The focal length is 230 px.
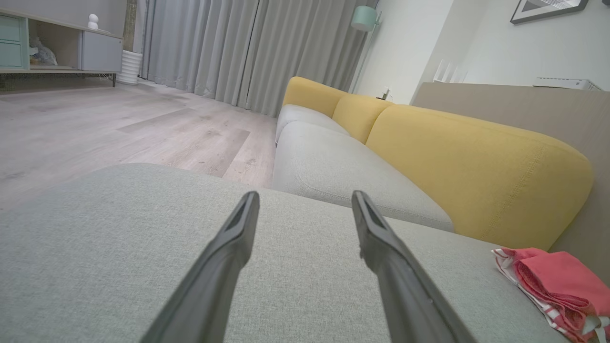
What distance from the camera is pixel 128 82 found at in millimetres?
2606

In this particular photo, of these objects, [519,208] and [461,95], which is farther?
[461,95]

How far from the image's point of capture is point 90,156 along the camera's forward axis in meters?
1.035

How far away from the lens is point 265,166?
1.587 metres

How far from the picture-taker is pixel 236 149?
1.737 meters

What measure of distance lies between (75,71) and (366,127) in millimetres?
2337

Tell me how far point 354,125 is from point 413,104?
47.1cm

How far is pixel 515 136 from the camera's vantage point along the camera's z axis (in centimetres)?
69.7

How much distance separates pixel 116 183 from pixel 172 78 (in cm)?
365.5

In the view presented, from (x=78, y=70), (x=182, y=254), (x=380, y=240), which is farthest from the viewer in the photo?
(x=78, y=70)

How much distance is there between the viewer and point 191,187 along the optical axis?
14.79 inches

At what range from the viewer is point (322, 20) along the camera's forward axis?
125.77 inches

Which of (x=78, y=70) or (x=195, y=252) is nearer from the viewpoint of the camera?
(x=195, y=252)

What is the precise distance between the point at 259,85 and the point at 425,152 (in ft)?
9.794

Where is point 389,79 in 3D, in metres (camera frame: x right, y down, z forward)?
(0.848, -1.014, 2.292)

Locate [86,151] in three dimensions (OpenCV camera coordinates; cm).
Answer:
(-102.2, -13.8, 105.5)

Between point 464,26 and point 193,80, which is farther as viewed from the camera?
point 193,80

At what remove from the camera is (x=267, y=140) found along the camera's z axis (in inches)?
88.31

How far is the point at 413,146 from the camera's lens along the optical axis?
1.134 m

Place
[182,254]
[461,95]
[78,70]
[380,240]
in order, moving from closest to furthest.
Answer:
1. [380,240]
2. [182,254]
3. [461,95]
4. [78,70]

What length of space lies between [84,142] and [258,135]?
137.2cm

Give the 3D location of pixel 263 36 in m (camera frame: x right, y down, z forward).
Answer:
(-0.561, -2.009, 3.199)

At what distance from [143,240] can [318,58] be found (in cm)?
367.3
